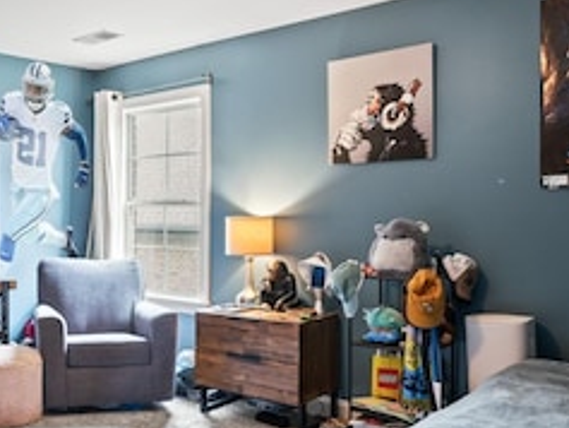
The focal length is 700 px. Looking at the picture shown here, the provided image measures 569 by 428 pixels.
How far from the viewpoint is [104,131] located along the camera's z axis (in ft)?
17.1

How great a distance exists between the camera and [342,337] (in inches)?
168

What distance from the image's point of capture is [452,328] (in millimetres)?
3897

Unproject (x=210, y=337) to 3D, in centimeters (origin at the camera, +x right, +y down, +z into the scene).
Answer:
(-46, 73, 419)

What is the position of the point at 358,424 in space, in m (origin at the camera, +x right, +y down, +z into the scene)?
(0.34, 1.05, 3.77)

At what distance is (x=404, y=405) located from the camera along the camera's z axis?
3.78m

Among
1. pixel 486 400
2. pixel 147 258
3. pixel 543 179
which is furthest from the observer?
pixel 147 258

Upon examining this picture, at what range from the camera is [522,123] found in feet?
12.4

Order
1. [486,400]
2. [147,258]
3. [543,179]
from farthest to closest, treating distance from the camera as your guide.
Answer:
[147,258] > [543,179] > [486,400]

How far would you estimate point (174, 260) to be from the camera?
515 centimetres

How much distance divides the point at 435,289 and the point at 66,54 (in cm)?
301

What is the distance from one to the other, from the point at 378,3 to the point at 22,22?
6.87 feet

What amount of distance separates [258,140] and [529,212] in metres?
1.65

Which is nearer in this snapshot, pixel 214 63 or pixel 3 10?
pixel 3 10

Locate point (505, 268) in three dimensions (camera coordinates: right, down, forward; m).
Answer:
(1.03, 0.26, 3.82)

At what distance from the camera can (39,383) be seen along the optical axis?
382 cm

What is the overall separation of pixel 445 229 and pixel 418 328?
567 millimetres

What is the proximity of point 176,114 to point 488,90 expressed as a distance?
218cm

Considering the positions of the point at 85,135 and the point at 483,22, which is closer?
the point at 483,22

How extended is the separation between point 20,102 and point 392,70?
2.61m

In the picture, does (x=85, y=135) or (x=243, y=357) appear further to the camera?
(x=85, y=135)

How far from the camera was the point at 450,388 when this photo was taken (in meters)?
3.86

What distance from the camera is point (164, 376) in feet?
14.0
